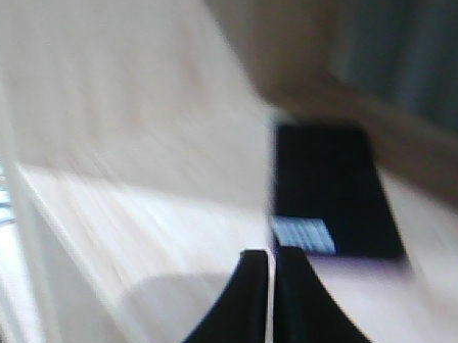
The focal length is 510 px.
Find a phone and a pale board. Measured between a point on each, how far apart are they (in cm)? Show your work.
Phone: at (333, 187), depth ≈ 33.6 cm
Pale board: at (149, 187), depth ≈ 32.7 cm
Difference across the image ≈ 12.0 cm
Depth difference = 33.6 - 32.7 = 0.9 cm
Total distance = sqrt(difference across the image^2 + depth difference^2) = sqrt(12.0^2 + 0.9^2) = 12.0 cm
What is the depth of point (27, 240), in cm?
37.3
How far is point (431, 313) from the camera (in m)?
0.253
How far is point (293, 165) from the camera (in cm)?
35.5
